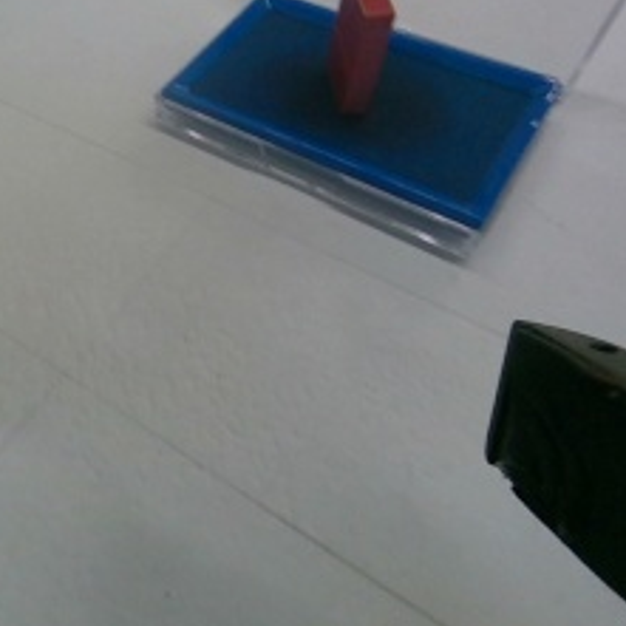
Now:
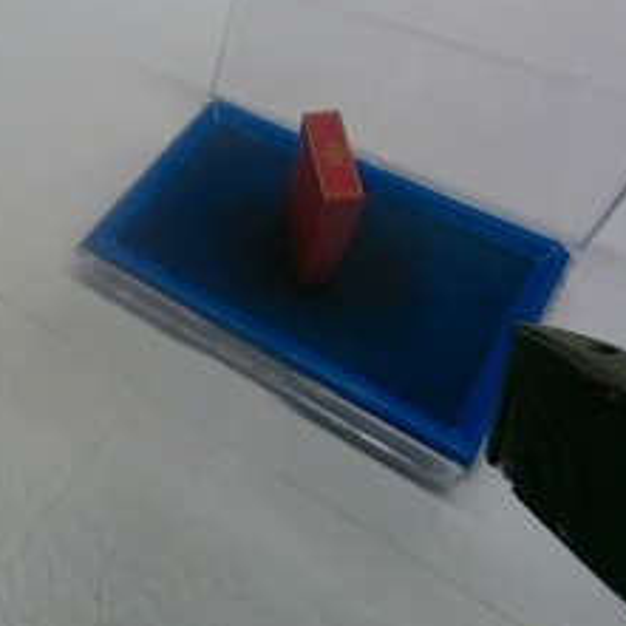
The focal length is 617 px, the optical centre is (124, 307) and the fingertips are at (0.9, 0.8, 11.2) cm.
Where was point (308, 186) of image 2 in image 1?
[350, 15]
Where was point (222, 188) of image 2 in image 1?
[275, 52]
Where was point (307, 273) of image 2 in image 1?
[346, 103]
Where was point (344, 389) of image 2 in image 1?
[379, 180]
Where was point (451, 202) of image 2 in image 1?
[460, 54]
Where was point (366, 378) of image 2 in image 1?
[398, 173]
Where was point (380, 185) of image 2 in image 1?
[404, 45]
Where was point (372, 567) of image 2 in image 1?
[406, 312]
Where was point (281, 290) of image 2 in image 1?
[327, 118]
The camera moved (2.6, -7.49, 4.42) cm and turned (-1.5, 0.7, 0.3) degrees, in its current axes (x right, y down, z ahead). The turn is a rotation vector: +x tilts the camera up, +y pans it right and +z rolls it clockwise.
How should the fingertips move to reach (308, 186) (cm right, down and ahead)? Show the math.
Same point in image 1: (350, 15)
Lens distortion: small
With the camera's turn undone = (350, 15) rotated by (1.5, -0.7, -0.3) degrees = (343, -5)
Shift in y = -5 − 186 = -191 px
Pixels from centre = -5 − 307 = -312 px
Depth = (focal length × move down − pixels from centre × move ahead) / shift = (617 × (-7.49) − (-312) × 4.42) / (-191) = (-4621.33 − (-1379.04)) / (-191) = -3242.29 / (-191) = 17.0 cm
Right of the camera = (x − centre x) × depth / focal length = (308 − 124) × 17.0 / 617 = 5.1 cm
Down from the camera = (y − centre y) × depth / focal length = (186 − 307) × 17.0 / 617 = -3.3 cm
Offset = (right, down, depth) − fingertips = (5.1, -3.3, 17.0) − (0.9, 0.8, 11.2) = (4.2, -4.1, 5.8) cm
Between the fingers? no
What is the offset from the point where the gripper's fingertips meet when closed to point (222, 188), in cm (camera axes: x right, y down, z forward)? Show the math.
Same point in image 1: (275, 52)
Lens distortion: small
With the camera's turn undone = (275, 52) rotated by (1.5, -0.7, -0.3) degrees = (267, 33)
Shift in y = 33 − 188 = -155 px
Pixels from centre = 33 − 307 = -274 px
Depth = (focal length × move down − pixels from centre × move ahead) / shift = (617 × (-7.49) − (-274) × 4.42) / (-155) = (-4621.33 − (-1211.08)) / (-155) = -3410.25 / (-155) = 22.0 cm
Right of the camera = (x − centre x) × depth / focal length = (222 − 124) × 22.0 / 617 = 3.5 cm
Down from the camera = (y − centre y) × depth / focal length = (188 − 307) × 22.0 / 617 = -4.2 cm
Offset = (right, down, depth) − fingertips = (3.5, -4.2, 22.0) − (0.9, 0.8, 11.2) = (2.6, -5.0, 10.8) cm
Between the fingers? no
